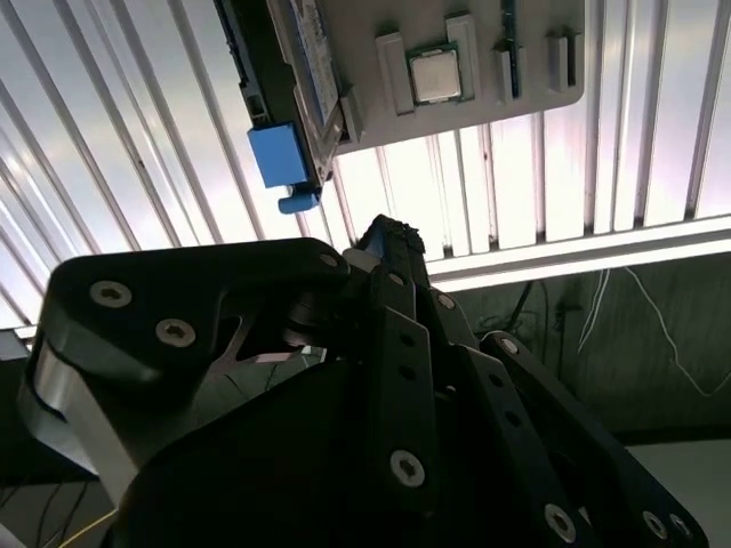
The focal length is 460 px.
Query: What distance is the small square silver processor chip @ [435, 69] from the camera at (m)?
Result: 0.309 meters.
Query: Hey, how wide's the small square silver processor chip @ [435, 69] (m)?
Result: 0.031 meters.
